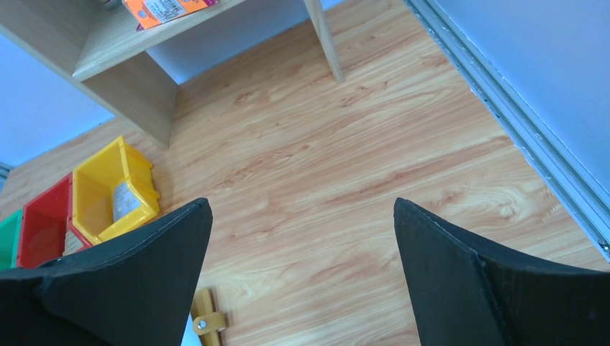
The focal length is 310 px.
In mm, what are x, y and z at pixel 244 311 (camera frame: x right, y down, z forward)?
(-77, 187, 412)

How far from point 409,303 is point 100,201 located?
1.865ft

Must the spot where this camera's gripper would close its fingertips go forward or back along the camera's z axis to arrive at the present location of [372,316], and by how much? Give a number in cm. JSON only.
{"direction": "forward", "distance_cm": 20.4}

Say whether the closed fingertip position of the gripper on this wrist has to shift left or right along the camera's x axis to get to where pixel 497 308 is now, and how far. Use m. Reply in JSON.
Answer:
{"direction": "right", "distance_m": 0.050}

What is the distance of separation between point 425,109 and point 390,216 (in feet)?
0.578

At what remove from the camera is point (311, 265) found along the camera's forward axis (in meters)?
0.409

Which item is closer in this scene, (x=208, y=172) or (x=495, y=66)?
(x=495, y=66)

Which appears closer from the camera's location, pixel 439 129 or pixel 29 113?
pixel 439 129

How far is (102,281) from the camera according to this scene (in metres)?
0.070

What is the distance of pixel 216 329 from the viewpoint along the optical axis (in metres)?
0.393

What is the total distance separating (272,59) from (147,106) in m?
0.274

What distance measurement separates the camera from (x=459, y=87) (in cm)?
45.8

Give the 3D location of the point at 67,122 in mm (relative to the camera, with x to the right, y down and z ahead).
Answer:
(-614, -128, 799)

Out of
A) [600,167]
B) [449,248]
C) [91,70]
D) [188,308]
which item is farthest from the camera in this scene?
[91,70]

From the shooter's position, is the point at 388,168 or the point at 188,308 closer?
the point at 188,308

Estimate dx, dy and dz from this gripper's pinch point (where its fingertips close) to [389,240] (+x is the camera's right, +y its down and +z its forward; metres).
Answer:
(0.116, 0.069, 0.238)

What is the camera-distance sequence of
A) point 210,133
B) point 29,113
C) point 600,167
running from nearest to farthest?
point 600,167 < point 210,133 < point 29,113

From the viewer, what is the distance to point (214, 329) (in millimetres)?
391

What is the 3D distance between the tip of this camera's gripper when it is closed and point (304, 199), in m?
0.314

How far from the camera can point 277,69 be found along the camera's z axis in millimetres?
639

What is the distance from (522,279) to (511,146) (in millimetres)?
398

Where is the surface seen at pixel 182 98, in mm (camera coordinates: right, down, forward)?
(-278, -170, 717)

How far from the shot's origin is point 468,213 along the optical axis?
1.207 ft

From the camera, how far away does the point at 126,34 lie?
467 mm

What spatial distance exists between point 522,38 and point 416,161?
190 mm

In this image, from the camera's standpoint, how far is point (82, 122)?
2.650 ft

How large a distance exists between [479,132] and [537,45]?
0.379ft
